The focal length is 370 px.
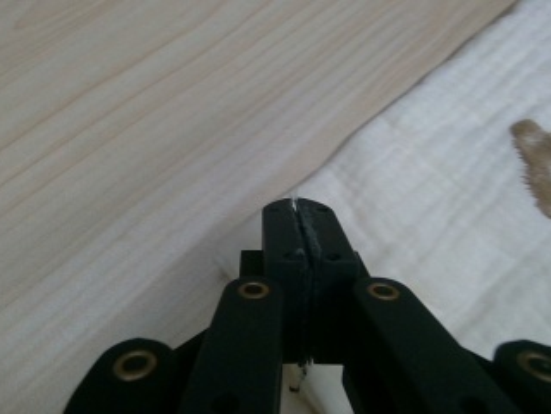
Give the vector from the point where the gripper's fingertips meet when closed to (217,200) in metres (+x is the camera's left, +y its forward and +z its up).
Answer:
(0.027, 0.023, 0.009)

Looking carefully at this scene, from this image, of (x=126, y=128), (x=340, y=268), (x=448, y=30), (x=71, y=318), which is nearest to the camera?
(x=340, y=268)

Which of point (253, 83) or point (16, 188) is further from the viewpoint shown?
point (253, 83)

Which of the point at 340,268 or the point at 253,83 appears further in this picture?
the point at 253,83

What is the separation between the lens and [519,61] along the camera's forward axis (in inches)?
6.68

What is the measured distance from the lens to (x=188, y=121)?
0.147 m

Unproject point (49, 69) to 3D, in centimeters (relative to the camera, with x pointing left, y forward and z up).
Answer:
(9.6, 15.2, 5.8)

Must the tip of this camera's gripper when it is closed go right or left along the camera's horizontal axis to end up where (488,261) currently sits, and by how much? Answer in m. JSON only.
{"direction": "right", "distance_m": 0.069}

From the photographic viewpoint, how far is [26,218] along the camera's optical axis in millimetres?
129

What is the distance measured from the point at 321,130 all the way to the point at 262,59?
0.042 meters

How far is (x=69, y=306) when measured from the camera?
0.120 metres

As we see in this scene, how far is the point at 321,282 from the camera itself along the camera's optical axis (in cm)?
7.9

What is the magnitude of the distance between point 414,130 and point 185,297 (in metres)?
0.110

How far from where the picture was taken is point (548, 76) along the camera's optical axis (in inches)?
6.60

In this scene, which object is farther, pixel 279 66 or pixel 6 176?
pixel 279 66

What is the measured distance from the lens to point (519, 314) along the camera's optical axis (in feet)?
0.422

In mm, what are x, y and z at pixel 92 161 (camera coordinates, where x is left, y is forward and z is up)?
(70, 139, 17)

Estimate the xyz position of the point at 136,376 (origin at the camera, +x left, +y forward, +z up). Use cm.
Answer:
(2.1, 5.5, -2.6)

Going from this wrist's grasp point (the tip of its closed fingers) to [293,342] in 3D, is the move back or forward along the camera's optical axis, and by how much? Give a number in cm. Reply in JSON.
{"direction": "back", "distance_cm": 3.1}

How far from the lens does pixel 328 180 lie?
0.142 m

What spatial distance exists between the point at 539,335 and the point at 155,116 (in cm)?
15.8

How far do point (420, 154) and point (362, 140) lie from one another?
23mm

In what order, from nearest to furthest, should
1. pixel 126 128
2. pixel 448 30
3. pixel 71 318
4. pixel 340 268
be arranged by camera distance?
pixel 340 268 → pixel 71 318 → pixel 126 128 → pixel 448 30

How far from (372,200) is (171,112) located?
8.6cm

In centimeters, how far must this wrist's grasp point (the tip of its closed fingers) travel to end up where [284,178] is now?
3.3

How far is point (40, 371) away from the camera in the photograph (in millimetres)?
112

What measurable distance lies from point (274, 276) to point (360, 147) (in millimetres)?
85
